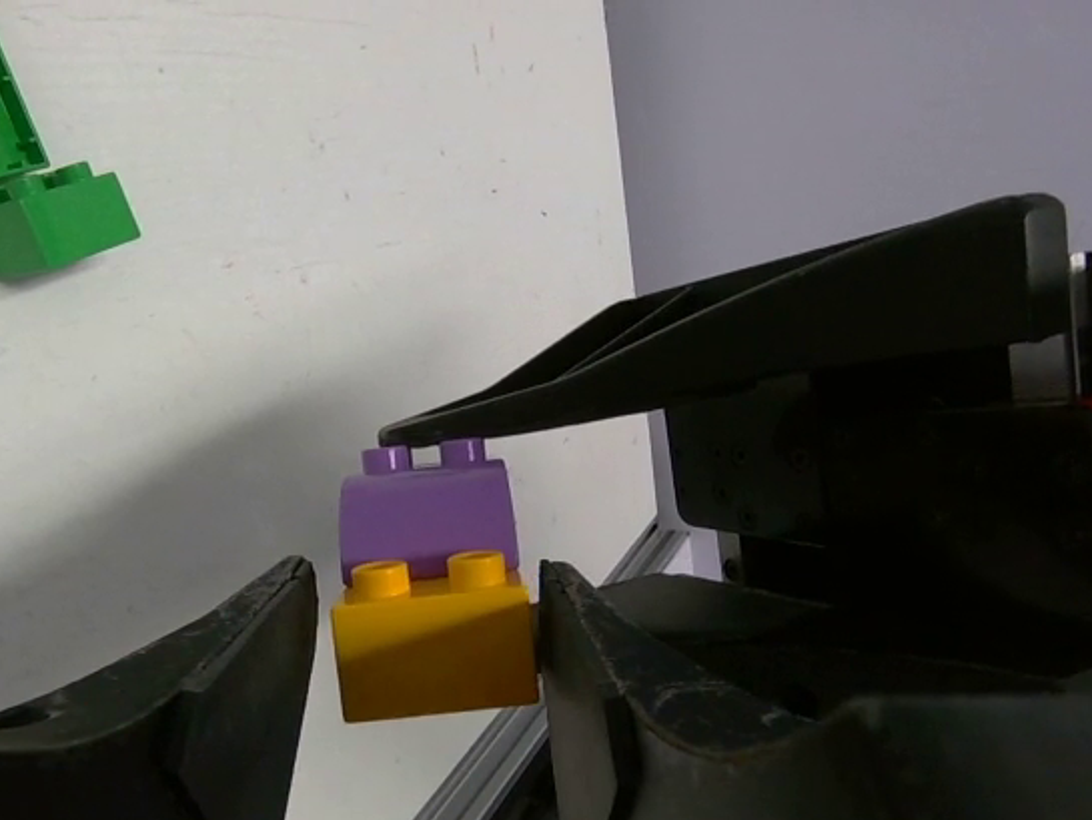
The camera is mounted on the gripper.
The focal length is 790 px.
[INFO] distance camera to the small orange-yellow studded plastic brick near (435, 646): 12 centimeters
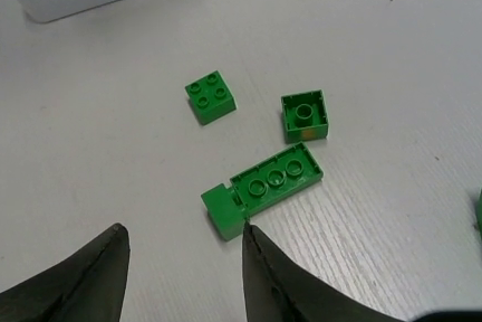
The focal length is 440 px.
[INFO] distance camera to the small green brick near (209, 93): 36 centimeters
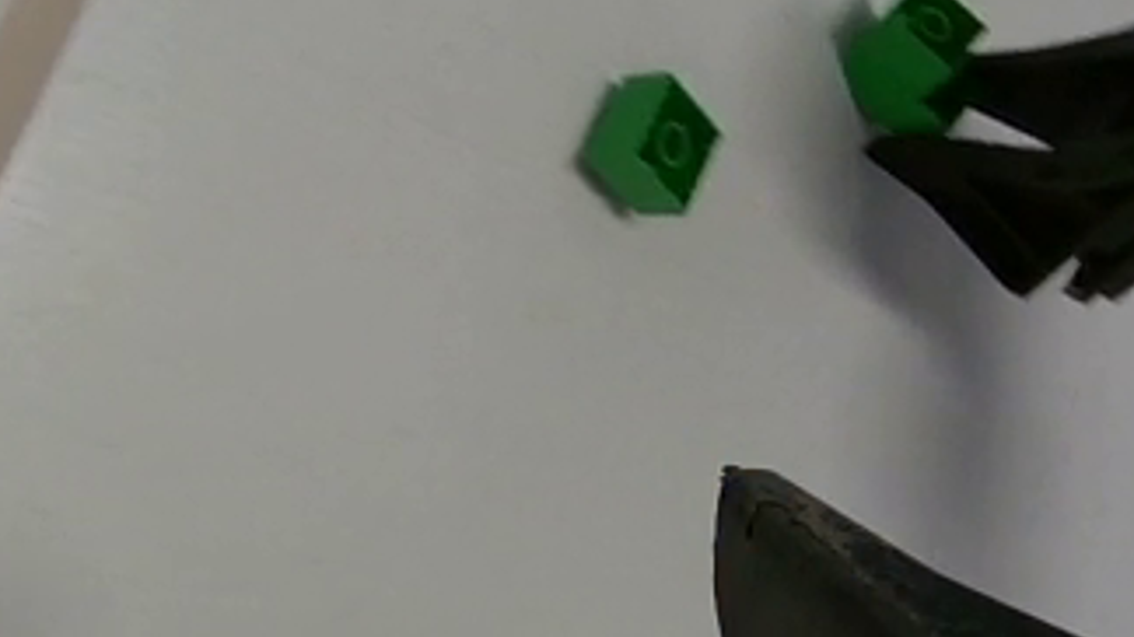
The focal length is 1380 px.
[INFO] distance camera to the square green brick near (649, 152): 42 centimeters
